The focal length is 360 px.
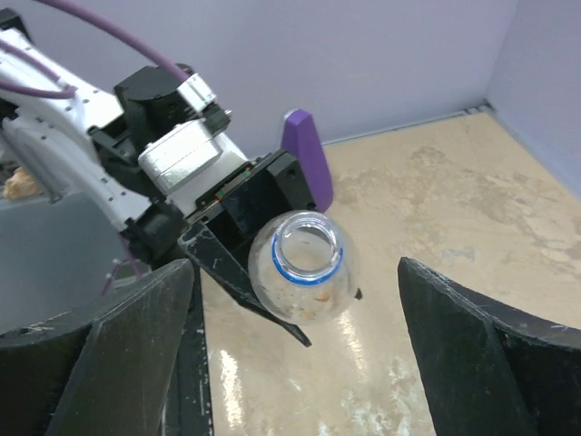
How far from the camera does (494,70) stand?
33.05 inches

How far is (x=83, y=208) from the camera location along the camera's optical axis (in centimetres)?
75.0

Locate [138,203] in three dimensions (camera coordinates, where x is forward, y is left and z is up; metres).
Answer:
(0.509, 0.228, 0.028)

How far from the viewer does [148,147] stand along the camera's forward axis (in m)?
0.19

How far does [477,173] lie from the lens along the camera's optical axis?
0.72 metres

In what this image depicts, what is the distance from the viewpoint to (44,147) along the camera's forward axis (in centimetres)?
46.0

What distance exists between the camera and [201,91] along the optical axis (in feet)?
0.68

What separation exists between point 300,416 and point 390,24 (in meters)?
0.71

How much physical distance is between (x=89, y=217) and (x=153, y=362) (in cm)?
73.2

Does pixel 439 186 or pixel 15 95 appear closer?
pixel 15 95

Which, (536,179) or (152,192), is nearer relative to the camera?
(152,192)

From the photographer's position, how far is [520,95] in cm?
77.9

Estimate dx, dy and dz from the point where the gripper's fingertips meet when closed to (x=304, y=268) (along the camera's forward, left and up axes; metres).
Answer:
(0.003, -0.004, -0.001)

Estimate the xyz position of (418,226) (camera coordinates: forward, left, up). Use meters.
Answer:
(0.650, -0.221, -0.006)

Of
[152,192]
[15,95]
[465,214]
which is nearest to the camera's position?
[152,192]

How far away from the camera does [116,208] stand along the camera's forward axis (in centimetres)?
49.3

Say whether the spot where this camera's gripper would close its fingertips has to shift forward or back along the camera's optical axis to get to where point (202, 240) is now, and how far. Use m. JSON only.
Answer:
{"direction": "forward", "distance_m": 0.084}

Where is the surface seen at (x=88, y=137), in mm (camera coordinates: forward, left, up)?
(338, 200, 82)

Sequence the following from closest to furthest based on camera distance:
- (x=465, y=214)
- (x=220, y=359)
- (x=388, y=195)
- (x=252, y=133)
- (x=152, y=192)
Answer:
(x=152, y=192)
(x=220, y=359)
(x=465, y=214)
(x=388, y=195)
(x=252, y=133)

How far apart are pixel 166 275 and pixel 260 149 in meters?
0.76

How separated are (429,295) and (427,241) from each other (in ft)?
1.79

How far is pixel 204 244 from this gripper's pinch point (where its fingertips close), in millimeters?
104

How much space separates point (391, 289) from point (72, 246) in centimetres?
60.1

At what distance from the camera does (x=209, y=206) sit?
9.82 inches

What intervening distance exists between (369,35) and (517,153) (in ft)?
1.30

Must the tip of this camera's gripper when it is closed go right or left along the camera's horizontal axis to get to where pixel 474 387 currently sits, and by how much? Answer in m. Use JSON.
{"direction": "right", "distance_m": 0.044}
